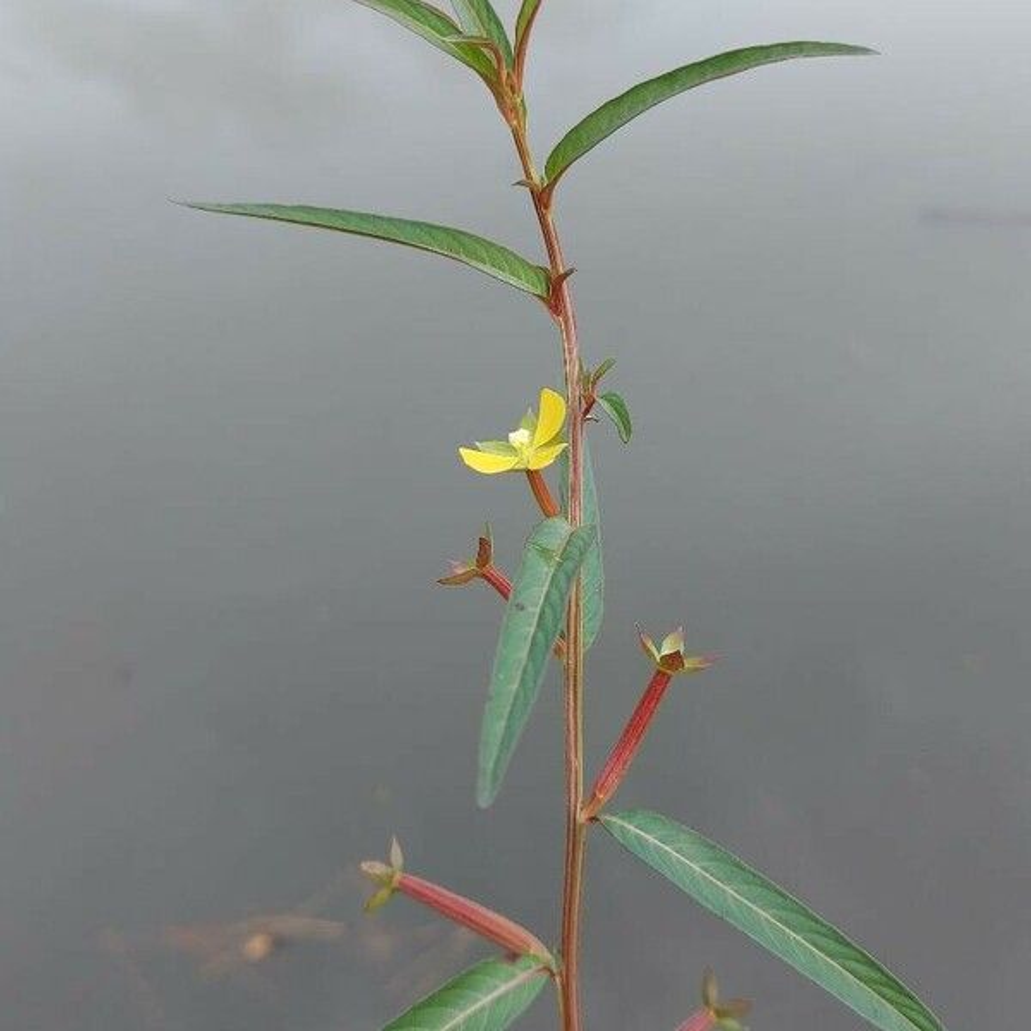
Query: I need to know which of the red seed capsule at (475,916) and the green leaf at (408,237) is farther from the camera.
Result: The red seed capsule.
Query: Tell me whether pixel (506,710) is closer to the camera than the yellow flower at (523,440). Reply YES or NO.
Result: YES.
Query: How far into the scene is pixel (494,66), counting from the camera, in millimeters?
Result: 272 mm.
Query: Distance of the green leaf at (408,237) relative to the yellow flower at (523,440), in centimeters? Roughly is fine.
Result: 5 cm.
